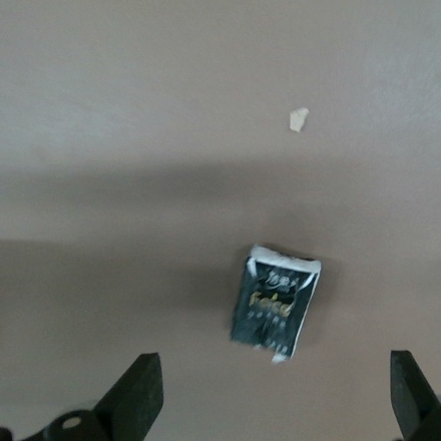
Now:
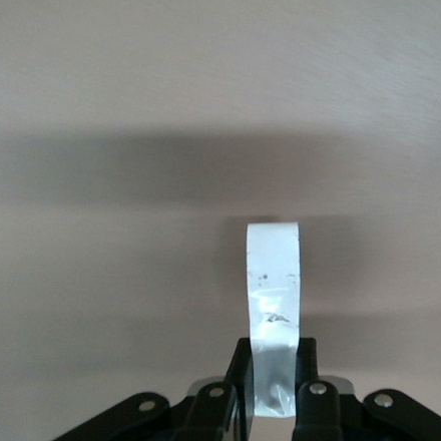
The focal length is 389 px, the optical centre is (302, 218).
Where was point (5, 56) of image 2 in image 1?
[439, 106]
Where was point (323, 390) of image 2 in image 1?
on the gripper
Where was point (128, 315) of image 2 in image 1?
out of view
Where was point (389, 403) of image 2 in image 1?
on the gripper
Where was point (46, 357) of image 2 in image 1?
[429, 285]
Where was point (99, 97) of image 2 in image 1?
out of view
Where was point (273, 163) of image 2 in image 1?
out of view
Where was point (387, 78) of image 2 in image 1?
out of view
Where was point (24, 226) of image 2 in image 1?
[431, 202]
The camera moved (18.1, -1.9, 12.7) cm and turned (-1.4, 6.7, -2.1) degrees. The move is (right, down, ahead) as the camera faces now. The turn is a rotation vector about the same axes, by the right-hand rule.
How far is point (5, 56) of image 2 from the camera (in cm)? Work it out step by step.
Same point in image 1: (439, 106)
Lens distortion: small
Corrected for the turn = (439, 106) rotated by (1.4, -6.7, 2.1) degrees = (394, 104)
Shift in x = 394 - 5 = 389 px
Pixels from centre = 394 - 302 = 92 px
Depth = (focal length · move right - pixels from centre · move ahead) / shift = (389 · 18.1 - 92 · 12.7) / 389 = (7040.9 - 1168.4) / 389 = 5872.5 / 389 = 15.1 cm
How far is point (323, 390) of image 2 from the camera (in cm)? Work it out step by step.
Same point in image 1: it moves with the camera, so can't triangulate
Estimated depth ≈ 11.6 cm
